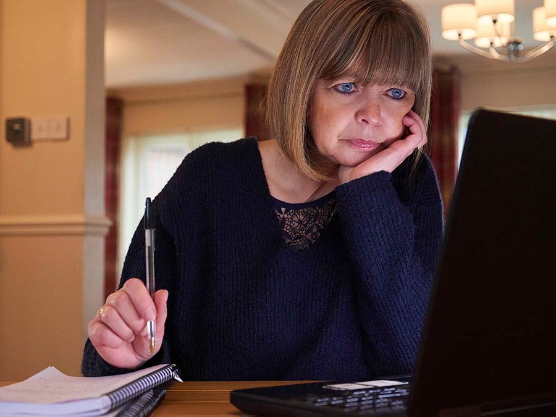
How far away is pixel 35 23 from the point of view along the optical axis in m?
3.09

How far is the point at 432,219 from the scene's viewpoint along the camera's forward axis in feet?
3.95

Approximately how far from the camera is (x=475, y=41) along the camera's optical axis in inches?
164

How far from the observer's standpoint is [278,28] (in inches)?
218

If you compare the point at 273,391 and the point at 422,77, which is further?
the point at 422,77

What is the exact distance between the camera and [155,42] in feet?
19.7

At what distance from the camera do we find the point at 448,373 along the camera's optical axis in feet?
1.77

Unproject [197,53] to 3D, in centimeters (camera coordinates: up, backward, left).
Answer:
(136, -635, 71)

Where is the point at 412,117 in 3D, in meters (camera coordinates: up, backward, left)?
(0.15, -1.24, -0.23)

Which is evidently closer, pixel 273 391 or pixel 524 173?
pixel 524 173

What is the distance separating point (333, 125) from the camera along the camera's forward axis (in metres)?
1.16

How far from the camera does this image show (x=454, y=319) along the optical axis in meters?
0.53

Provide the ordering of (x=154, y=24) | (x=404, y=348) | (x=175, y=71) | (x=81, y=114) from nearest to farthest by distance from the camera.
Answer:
(x=404, y=348) → (x=81, y=114) → (x=154, y=24) → (x=175, y=71)

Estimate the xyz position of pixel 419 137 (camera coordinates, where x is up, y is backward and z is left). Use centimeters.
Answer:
(12, -122, -23)

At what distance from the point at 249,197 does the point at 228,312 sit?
0.20 meters

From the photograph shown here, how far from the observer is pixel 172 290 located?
1.18 m

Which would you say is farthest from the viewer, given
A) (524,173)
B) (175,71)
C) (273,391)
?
(175,71)

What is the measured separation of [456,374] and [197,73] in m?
6.77

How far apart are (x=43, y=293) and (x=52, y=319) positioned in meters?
0.11

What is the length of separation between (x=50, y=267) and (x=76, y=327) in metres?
0.27

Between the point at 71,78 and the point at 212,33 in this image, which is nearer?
the point at 71,78

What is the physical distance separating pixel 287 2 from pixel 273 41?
1.65 ft

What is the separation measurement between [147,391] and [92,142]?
8.04ft
